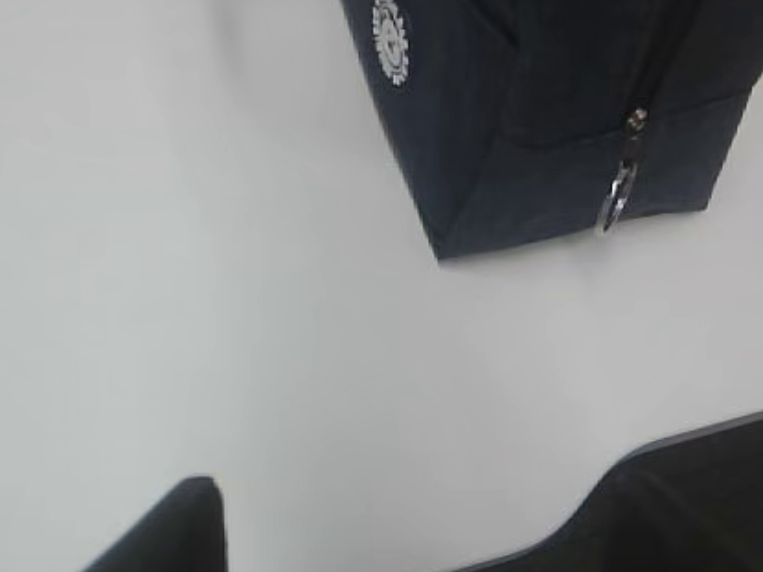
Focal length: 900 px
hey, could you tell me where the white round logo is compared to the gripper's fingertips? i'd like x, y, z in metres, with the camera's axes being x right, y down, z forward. (-0.006, -0.131, 0.211)
